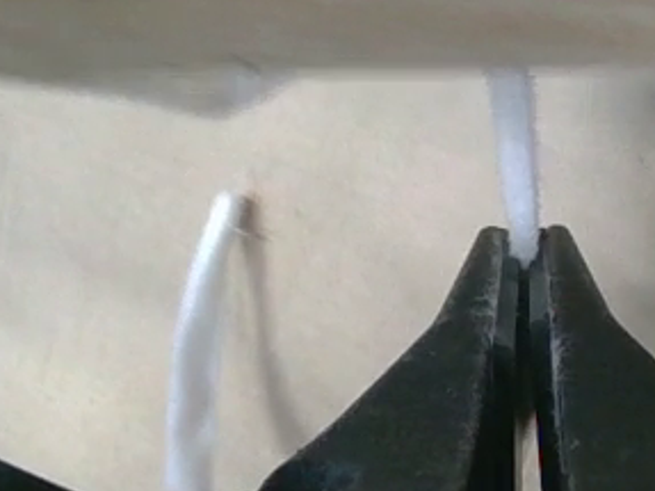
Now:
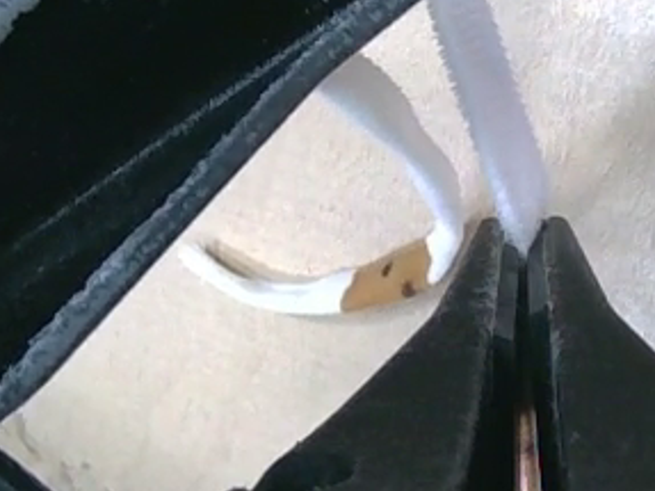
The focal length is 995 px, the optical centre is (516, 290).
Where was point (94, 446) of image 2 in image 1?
out of view
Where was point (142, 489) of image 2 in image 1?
out of view
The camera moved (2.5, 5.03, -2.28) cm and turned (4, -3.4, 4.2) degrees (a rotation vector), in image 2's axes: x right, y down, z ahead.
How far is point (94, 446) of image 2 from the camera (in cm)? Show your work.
In image 1: out of view, so can't triangulate
Depth ≈ 36.2 cm
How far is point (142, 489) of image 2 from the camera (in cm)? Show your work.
In image 1: out of view, so can't triangulate
Depth ≈ 34.5 cm
